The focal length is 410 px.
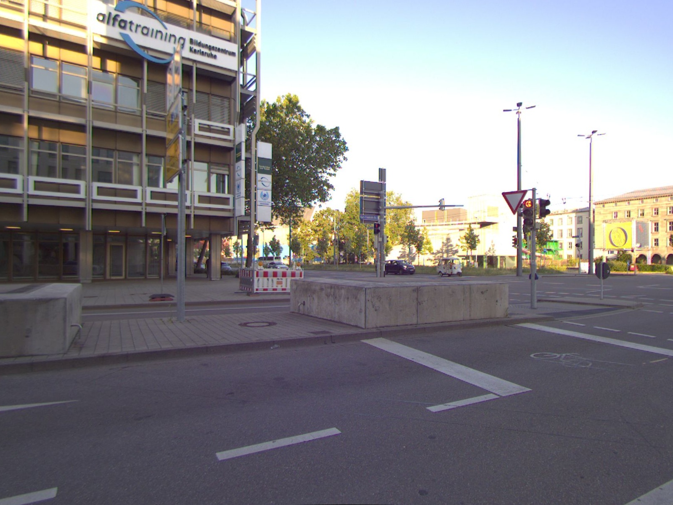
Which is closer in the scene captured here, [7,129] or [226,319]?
[226,319]

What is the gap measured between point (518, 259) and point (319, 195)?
18222mm

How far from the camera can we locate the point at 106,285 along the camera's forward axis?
21.7 m

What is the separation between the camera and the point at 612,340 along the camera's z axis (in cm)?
721

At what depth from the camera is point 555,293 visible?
16786 millimetres

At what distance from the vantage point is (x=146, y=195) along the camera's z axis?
22609 mm

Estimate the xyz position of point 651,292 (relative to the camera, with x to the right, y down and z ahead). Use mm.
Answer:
(12896, 1574, 16529)

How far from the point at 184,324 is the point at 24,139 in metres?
18.0

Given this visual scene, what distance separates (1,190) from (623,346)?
2510 cm

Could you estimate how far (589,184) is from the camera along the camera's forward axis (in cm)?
4320

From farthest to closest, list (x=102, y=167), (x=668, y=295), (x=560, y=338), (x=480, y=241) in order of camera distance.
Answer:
(x=480, y=241), (x=102, y=167), (x=668, y=295), (x=560, y=338)

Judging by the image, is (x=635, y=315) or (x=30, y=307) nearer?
(x=30, y=307)

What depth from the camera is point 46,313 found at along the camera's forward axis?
17.7 feet

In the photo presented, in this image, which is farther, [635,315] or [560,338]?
[635,315]

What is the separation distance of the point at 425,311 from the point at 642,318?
18.5 ft

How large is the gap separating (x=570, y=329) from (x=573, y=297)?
6.85 m

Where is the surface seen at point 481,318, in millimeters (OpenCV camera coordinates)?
(3084, 1349, 8676)

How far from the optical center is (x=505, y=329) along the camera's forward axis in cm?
804

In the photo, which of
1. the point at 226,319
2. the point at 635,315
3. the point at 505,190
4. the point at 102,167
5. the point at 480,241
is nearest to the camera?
the point at 226,319

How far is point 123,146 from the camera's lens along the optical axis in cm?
2303

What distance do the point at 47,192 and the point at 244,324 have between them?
1850cm

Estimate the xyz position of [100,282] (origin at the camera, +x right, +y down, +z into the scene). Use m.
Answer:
(-12.85, 1.58, 22.95)

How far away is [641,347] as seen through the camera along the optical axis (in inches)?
260
